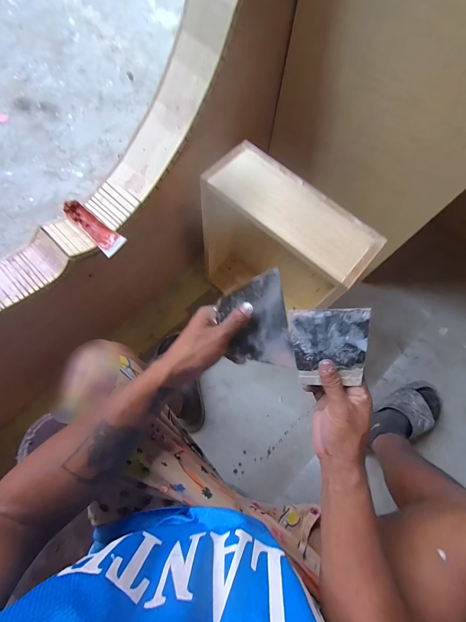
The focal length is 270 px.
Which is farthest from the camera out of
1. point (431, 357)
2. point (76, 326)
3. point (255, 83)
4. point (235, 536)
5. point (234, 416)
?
point (431, 357)

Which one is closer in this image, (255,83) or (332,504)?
(332,504)

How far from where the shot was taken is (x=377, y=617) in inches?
10.45

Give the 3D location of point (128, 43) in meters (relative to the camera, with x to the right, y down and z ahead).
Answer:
(-0.538, -1.377, 1.415)

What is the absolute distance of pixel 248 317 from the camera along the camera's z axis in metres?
0.367

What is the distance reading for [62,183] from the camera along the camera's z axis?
1087 mm

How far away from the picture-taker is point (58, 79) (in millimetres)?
1292

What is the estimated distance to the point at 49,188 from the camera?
3.555 feet

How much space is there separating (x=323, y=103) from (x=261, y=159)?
25.2cm

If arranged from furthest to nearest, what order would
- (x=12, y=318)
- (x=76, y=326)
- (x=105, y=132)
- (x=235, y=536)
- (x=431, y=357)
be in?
(x=105, y=132) > (x=431, y=357) > (x=76, y=326) > (x=12, y=318) > (x=235, y=536)

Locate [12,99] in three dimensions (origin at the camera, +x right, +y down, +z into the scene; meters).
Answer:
(-0.971, -0.933, 1.212)

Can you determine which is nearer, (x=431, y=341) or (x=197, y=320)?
(x=197, y=320)

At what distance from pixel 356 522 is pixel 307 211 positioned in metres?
0.479

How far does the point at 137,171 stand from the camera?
0.596 metres

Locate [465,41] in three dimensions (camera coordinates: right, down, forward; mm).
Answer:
(358, -416, 424)

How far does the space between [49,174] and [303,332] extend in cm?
127.7

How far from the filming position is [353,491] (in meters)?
0.309

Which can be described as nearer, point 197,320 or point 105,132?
point 197,320

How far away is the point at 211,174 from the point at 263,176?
10.6 centimetres

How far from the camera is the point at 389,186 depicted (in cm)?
64.9

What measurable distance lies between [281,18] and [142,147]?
370mm

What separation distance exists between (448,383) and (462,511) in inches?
24.60

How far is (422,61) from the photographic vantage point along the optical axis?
1.560ft
